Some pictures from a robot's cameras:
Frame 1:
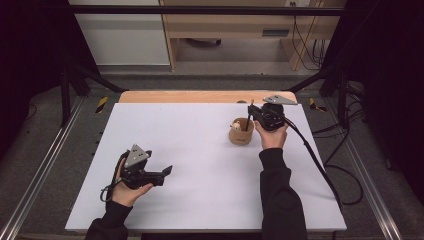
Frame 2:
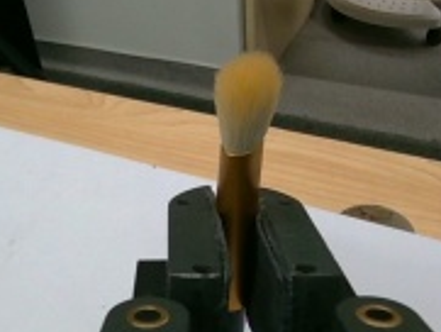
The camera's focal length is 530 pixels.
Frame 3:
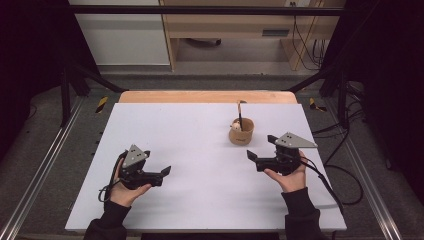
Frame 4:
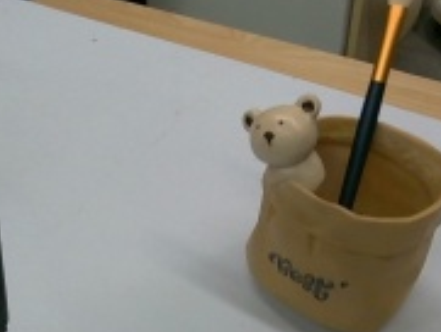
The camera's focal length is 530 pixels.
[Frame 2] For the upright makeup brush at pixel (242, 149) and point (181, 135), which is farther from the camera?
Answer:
Point (181, 135)
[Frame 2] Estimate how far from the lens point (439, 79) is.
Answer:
Roughly 158.9 cm
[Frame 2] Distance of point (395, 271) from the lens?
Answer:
Roughly 28.6 cm
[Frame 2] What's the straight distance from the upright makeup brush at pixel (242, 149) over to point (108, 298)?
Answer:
Roughly 21.2 cm
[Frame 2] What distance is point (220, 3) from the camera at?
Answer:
Roughly 143.2 cm
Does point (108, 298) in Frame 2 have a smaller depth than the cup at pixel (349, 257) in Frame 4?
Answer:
No
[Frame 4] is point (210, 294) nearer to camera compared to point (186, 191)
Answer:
Yes
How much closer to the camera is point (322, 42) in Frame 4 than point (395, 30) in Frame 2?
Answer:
26.1 cm
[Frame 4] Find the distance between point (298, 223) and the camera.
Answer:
Roughly 22.2 cm
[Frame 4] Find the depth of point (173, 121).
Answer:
Roughly 40.3 cm
